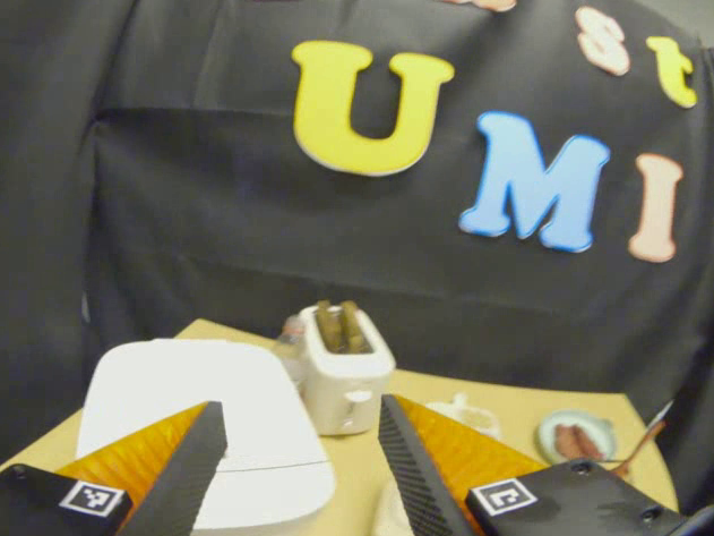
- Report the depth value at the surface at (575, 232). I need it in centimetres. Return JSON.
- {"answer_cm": 74.8}
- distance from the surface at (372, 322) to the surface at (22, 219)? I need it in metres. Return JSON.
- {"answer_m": 0.903}
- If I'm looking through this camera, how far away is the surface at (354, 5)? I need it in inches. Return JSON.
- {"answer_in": 24.7}
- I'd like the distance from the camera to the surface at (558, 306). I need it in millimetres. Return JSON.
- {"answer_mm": 812}
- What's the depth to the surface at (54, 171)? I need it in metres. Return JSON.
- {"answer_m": 0.630}
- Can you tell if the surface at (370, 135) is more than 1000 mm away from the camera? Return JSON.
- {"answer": false}
